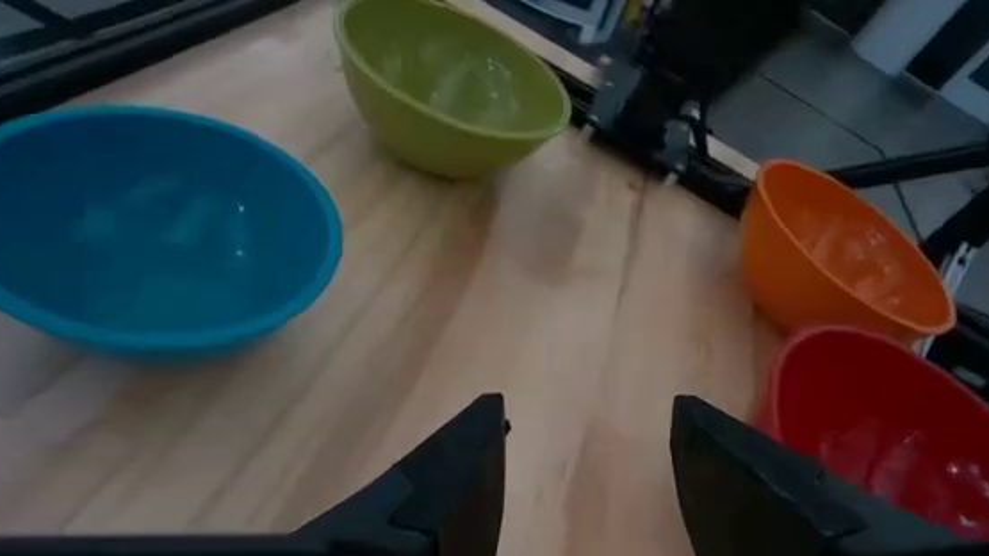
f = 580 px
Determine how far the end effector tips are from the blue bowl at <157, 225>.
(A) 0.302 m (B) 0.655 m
(A) 0.302 m
